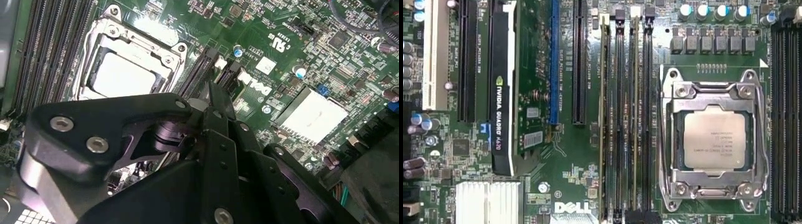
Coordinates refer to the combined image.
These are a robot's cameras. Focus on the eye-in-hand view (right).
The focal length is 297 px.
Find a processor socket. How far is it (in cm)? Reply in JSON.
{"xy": [711, 141], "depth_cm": 20.7}
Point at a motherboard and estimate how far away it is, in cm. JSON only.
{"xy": [572, 180], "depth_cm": 21.4}
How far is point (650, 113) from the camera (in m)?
0.212
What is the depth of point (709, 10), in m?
0.216
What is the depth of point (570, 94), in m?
0.216
